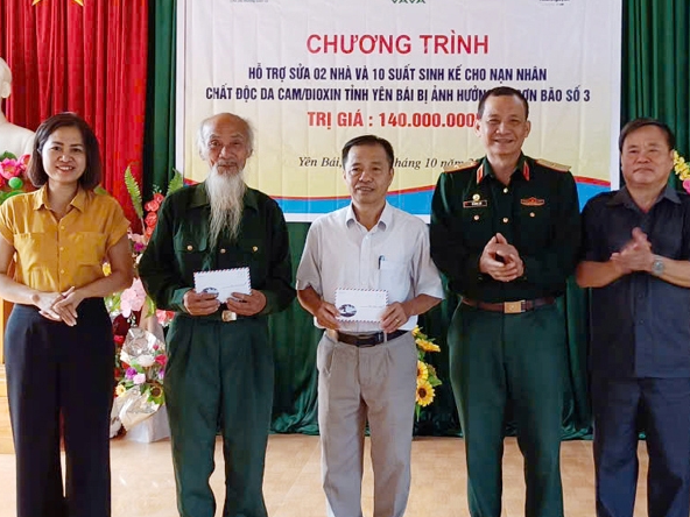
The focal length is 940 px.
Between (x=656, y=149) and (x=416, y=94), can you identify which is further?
(x=416, y=94)

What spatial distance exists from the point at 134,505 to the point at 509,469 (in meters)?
1.80

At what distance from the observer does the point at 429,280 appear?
9.65ft

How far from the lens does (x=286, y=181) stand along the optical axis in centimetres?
547

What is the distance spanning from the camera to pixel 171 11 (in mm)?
5537

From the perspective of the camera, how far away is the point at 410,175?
5360 mm

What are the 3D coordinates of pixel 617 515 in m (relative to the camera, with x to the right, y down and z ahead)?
(0.85, 0.80, 2.86)

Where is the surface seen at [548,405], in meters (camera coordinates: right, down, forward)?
(0.63, 0.45, 2.85)

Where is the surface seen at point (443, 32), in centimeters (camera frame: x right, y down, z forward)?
(56, -130, 532)

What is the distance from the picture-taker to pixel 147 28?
556 cm

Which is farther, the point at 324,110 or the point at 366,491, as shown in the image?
the point at 324,110

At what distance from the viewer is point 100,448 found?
2.89 m

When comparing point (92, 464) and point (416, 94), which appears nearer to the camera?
point (92, 464)

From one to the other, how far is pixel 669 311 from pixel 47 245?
190 cm

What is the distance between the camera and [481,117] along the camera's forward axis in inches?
116

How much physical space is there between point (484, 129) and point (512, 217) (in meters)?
0.29

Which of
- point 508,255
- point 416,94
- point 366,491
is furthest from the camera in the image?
point 416,94

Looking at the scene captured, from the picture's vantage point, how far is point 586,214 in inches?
118

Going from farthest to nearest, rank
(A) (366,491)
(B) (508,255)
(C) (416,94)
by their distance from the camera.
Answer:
(C) (416,94) > (A) (366,491) > (B) (508,255)

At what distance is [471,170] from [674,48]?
2836 mm

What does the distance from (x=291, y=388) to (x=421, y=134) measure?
1.68 meters

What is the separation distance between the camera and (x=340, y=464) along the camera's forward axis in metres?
2.91

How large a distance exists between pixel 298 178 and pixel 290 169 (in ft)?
0.24
